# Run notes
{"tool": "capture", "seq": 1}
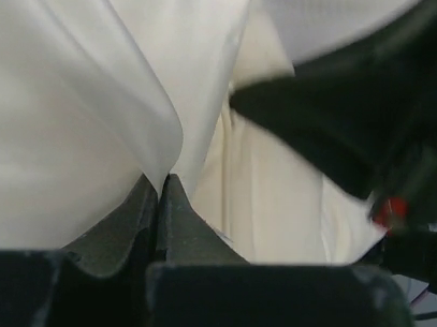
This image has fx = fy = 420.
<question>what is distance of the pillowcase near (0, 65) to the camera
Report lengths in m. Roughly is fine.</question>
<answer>0.15</answer>
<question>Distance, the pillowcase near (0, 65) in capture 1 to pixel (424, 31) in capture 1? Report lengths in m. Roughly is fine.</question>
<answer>0.15</answer>
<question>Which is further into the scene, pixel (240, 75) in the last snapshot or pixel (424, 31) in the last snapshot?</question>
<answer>pixel (240, 75) in the last snapshot</answer>
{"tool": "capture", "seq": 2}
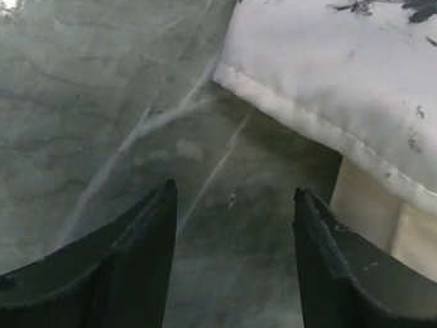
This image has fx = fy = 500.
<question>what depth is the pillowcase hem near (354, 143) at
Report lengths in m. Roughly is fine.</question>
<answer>0.13</answer>
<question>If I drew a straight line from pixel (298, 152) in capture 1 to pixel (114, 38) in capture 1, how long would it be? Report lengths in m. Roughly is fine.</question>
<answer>0.10</answer>
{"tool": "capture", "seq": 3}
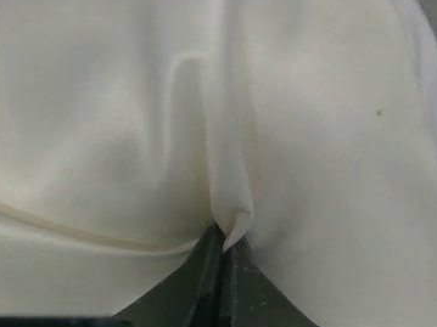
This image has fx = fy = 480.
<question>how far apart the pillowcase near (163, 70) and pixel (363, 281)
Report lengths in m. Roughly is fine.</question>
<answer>0.12</answer>
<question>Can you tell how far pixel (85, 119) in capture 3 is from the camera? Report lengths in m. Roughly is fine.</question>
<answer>0.18</answer>
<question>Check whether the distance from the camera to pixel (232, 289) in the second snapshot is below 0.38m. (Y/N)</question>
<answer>Y</answer>
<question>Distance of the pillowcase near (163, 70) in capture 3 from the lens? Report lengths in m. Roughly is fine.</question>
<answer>0.18</answer>
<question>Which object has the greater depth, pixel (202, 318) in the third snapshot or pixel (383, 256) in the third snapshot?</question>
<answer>pixel (383, 256) in the third snapshot</answer>
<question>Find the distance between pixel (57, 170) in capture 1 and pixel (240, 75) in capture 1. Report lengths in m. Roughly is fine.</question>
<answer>0.12</answer>
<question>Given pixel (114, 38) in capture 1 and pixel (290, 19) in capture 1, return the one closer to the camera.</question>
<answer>pixel (114, 38) in capture 1</answer>
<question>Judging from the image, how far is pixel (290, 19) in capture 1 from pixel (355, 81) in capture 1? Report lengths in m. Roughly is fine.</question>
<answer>0.14</answer>
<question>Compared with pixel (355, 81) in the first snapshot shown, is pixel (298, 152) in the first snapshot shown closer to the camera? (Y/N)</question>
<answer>N</answer>
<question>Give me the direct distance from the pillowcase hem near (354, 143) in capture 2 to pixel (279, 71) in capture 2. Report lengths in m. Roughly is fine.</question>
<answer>0.03</answer>
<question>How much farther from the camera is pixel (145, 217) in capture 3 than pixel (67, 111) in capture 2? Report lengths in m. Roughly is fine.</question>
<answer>0.05</answer>
